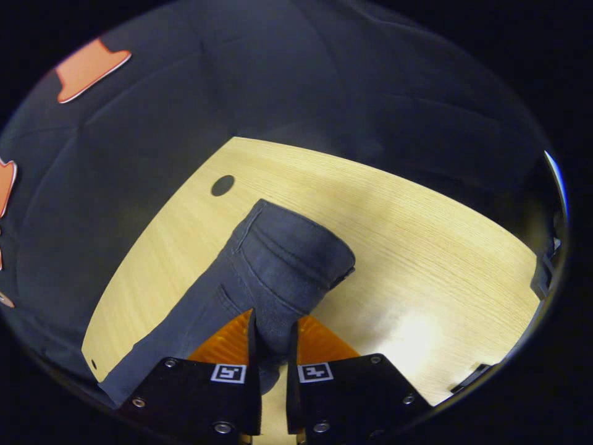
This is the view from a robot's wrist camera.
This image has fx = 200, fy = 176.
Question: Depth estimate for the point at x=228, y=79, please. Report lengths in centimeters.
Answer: Around 31.3 centimeters.

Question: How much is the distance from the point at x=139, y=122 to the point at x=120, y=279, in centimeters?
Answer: Around 39.5 centimeters.

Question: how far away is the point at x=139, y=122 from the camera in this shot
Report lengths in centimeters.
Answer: Around 23.3 centimeters.

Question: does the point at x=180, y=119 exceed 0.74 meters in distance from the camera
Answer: No.

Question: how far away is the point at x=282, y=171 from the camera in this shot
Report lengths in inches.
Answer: Around 13.2 inches.

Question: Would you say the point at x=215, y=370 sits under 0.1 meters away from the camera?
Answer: Yes.

